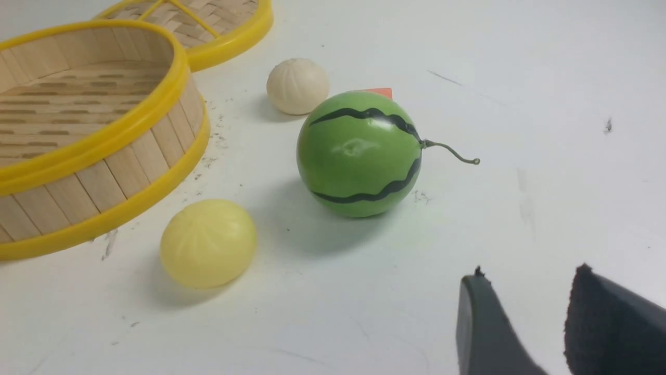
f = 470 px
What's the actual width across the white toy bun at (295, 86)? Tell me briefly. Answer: Best guess: 52 mm.
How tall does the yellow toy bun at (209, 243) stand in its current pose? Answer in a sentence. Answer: It stands 38 mm high.
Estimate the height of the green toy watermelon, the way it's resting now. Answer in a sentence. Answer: It stands 77 mm high.
